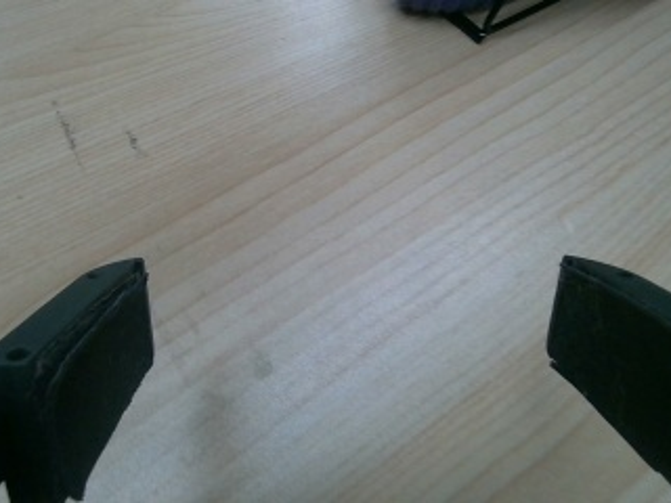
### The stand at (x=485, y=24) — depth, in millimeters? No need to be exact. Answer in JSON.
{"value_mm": 203}

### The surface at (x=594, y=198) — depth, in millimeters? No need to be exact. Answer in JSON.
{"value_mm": 169}

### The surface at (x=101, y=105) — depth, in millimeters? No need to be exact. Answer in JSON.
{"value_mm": 179}

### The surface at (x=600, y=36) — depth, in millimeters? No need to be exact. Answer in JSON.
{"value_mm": 208}

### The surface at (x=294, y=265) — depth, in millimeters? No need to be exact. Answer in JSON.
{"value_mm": 151}

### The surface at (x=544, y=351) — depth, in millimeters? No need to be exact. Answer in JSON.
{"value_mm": 142}

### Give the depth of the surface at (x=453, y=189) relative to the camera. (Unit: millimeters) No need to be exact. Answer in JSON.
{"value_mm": 168}

